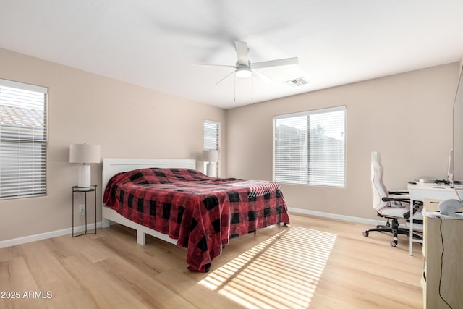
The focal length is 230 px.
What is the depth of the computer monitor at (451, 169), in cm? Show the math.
Endpoints: (451, 149), (451, 184)
Real size ≈ 39.4 cm
Size in pixels = 184 - 149 = 35 px
Distance = focal length · real size / size in pixels = 230 · 39.4 / 35 = 258.9 cm
